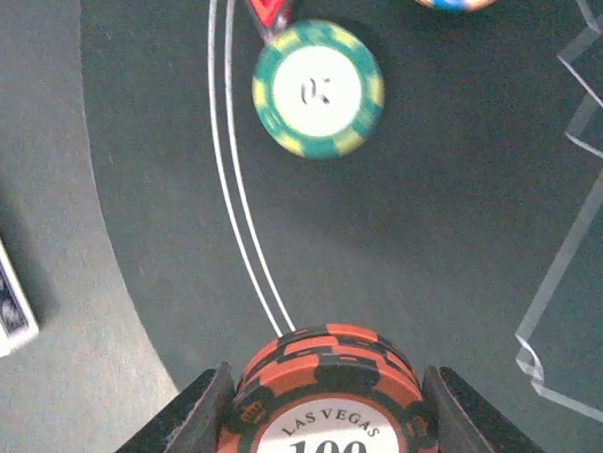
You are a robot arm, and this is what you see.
farther object (the green chip seen at [319, 87] | pixel [117, 348]):
Pixel [117, 348].
distance camera to pixel [518, 304]:
0.157 meters.
spatial distance pixel [435, 341] to the green chip seen at [319, 87]:
0.098 meters.
estimated depth of pixel [34, 140]:
0.161 meters.
pixel [435, 341] camera range:
0.161 meters.
estimated 3D distance, pixel [117, 348] to pixel [372, 163]:
0.117 meters.
viewer distance to pixel [580, 209]:
0.152 meters.
